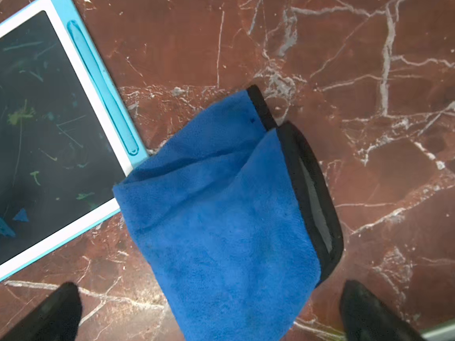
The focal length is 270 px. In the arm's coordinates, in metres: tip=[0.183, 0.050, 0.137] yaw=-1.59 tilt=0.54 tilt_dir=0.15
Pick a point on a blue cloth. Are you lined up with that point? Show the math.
Blue cloth: pixel (208, 201)
Spot straight below the gripper: (223, 229)
Offset right in the picture ≈ -0.011 m
Offset up in the picture ≈ 0.018 m
Picture right, in the arm's axes = (cos(yaw), sin(yaw)) = (cos(-1.59), sin(-1.59)) = (-0.019, -1.000)
Picture up, in the arm's axes = (-sin(yaw), cos(yaw)) = (1.000, -0.019)
Move = offset right × picture right + offset up × picture up = -0.011 × (-0.019, -1.000) + 0.018 × (1.000, -0.019) = (0.018, 0.011) m
Goal = tip + move = (0.183, 0.050) + (0.018, 0.011) = (0.201, 0.061) m
Distance to move = √(0.018² + 0.011²) = 0.021 m
Lined up (within 0.02 m)? 0.021 ≥ 0.02, so no
